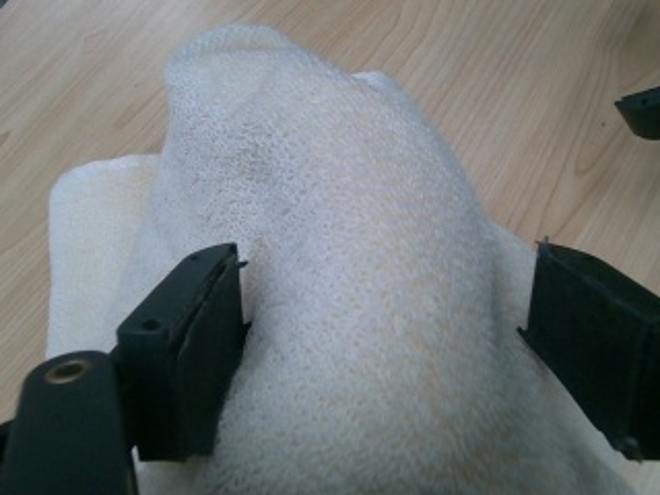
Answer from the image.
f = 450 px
Input: Pick the farther one: the spot at <91, 201> or the spot at <11, 143>.
Output: The spot at <11, 143>.
Input: What is the distance between the spot at <91, 201> and the spot at <607, 31>, measured point to point? In meters, please.
Output: 0.282m.
Input: Tell me the distance between the camera and the spot at <630, 91>. In meters, please.
Output: 0.228m.
Input: Compute the depth of the spot at <29, 201> in camera coordinates. In meters, please.
Output: 0.236m.
Input: Depth-wise, the spot at <607, 31> or the spot at <656, 207>: which comes first?
Output: The spot at <656, 207>.
Input: Depth to the spot at <646, 159>, please. In meters, please.
Output: 0.214m.
Input: Estimate the true distance between the spot at <29, 201> and the spot at <646, 159>. In meters, please.
Output: 0.313m.
